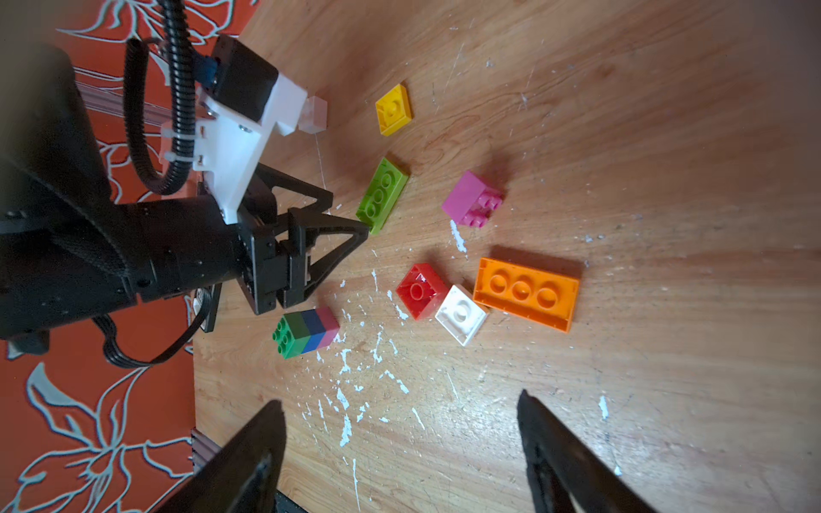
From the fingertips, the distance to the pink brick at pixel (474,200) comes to 13.8 cm.
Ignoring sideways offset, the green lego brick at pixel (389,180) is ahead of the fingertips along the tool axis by 21.1 cm.
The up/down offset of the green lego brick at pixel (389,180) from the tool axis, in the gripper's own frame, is 2.0 cm up.
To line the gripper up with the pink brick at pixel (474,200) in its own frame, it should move 4.8 cm right and 2.9 cm up.
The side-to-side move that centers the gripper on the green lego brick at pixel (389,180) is 1.5 cm left.
